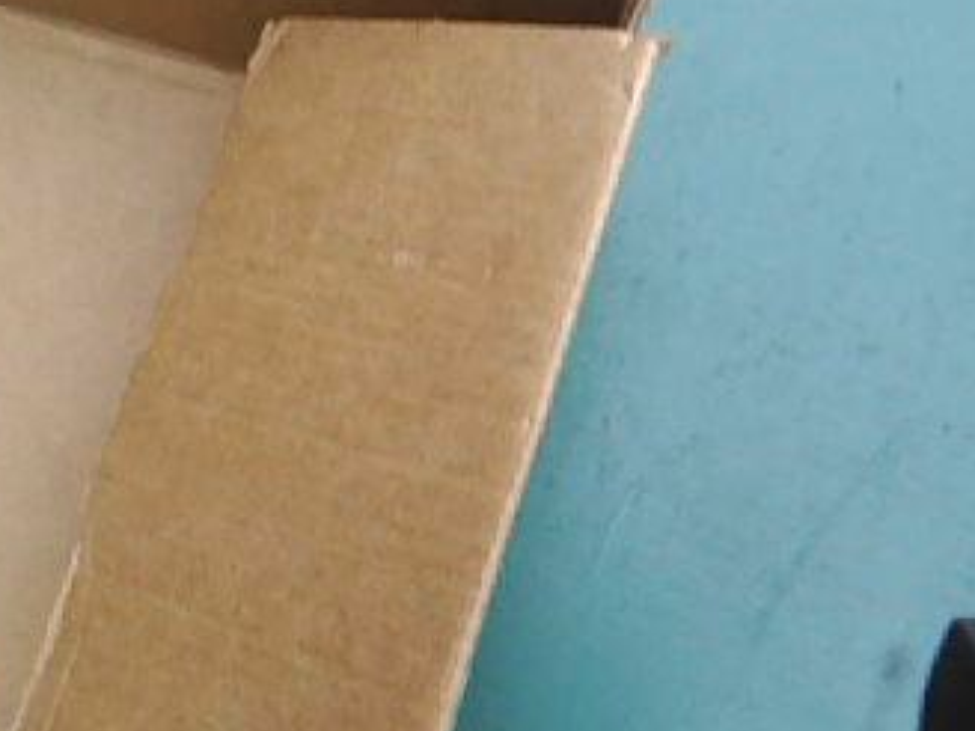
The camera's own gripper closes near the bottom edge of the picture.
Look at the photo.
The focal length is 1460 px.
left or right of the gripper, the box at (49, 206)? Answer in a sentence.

That's left.

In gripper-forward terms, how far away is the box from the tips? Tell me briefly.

25.9 cm ahead.

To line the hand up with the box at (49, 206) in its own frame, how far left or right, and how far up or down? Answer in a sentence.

It's 10.0 cm left and 3.0 cm down in the gripper's frame.

